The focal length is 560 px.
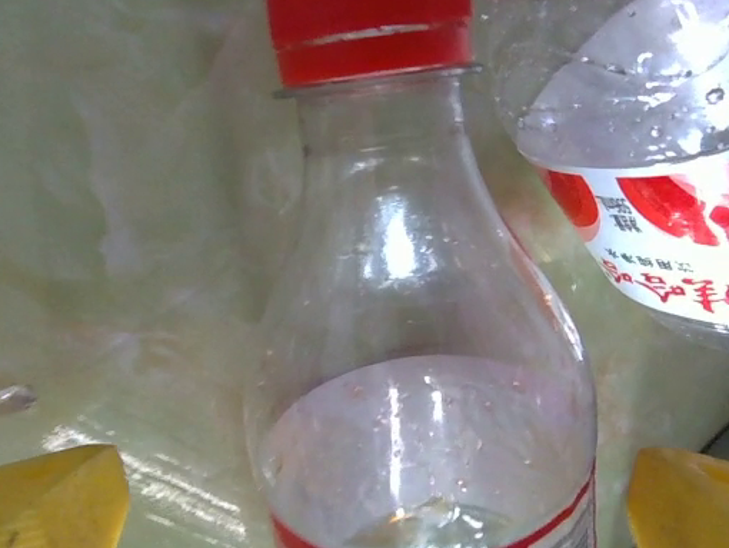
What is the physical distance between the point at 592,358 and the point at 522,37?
0.10 metres

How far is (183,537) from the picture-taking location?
125 millimetres

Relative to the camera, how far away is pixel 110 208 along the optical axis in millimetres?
102

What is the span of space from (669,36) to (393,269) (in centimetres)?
5.7

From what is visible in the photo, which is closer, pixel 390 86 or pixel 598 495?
pixel 390 86

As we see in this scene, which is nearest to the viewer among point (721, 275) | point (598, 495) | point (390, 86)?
point (390, 86)

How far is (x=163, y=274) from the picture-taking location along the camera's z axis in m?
0.11

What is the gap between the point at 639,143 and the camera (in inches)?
3.90

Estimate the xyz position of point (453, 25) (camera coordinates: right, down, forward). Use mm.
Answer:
(13, -35, 78)

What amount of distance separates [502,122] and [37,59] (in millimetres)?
96

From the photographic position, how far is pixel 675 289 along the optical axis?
0.12 m

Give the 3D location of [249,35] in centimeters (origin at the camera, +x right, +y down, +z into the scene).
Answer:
(-2.2, -4.5, 10.5)

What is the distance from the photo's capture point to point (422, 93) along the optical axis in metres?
0.08

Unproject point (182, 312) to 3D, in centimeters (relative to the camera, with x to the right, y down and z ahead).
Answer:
(-3.6, 0.8, 11.3)

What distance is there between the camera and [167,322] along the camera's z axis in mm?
112

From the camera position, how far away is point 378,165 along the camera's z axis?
0.278 ft

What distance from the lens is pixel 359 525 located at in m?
0.09

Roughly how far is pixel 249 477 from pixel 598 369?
109mm

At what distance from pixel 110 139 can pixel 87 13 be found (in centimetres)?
2.1

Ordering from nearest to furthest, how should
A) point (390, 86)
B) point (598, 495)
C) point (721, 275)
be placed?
point (390, 86)
point (721, 275)
point (598, 495)

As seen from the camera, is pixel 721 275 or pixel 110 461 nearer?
pixel 110 461

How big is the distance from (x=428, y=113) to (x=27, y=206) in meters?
0.07

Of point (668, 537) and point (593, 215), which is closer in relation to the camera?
point (668, 537)
